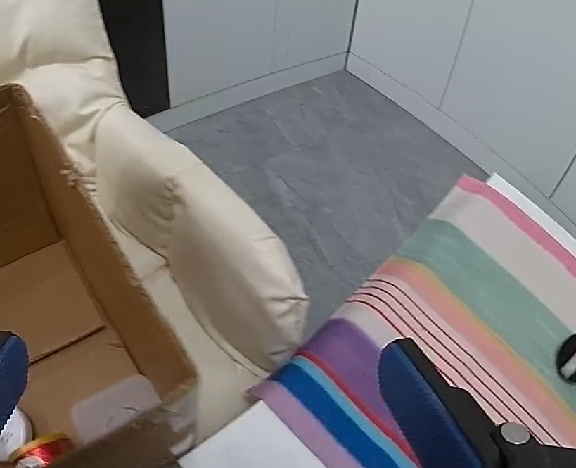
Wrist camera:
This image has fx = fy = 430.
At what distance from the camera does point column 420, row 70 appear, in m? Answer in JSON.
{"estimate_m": 1.33}

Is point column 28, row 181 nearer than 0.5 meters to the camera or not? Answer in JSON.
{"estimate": true}

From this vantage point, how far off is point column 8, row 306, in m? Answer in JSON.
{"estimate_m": 0.38}

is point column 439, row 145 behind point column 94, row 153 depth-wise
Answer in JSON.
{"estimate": true}

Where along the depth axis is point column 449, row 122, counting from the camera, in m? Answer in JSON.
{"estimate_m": 1.34}

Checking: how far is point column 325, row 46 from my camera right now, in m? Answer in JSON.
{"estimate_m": 1.44}

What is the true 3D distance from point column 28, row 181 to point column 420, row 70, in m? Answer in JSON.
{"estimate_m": 1.29}

